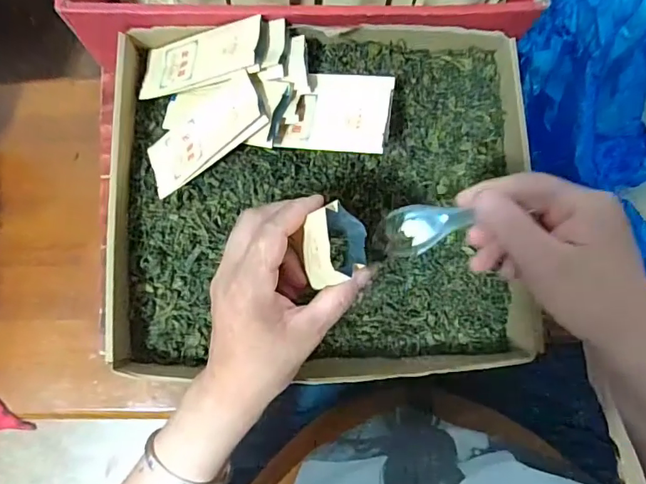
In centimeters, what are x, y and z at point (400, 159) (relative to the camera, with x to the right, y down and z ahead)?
(6.8, -7.2, 42.4)

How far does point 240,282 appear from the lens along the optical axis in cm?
29.6

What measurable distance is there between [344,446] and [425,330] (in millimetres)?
115

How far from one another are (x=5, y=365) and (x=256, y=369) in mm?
414

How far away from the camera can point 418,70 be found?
424 mm

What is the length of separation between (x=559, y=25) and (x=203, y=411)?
1.479 ft

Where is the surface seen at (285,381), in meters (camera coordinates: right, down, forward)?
(-0.024, 0.090, 0.316)

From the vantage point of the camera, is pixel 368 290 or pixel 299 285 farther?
pixel 368 290

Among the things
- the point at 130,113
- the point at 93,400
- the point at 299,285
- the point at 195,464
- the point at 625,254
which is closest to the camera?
the point at 625,254

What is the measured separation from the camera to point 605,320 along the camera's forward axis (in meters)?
0.281

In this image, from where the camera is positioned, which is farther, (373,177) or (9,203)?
(9,203)

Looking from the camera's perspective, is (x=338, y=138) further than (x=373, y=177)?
No

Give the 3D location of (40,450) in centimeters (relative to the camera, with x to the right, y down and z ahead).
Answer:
(-56.2, 41.5, 96.7)

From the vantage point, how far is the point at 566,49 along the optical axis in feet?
1.431

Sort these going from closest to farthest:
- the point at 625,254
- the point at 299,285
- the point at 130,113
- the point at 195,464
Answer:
1. the point at 625,254
2. the point at 195,464
3. the point at 299,285
4. the point at 130,113

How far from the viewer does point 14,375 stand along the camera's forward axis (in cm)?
55.4

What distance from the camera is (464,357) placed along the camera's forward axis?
0.388 m

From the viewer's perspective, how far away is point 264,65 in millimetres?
365

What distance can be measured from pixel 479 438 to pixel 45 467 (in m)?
0.960

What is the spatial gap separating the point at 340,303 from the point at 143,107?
0.242 m

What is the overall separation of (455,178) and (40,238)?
474 mm

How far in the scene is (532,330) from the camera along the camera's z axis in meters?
0.377

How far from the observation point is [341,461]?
1.099ft
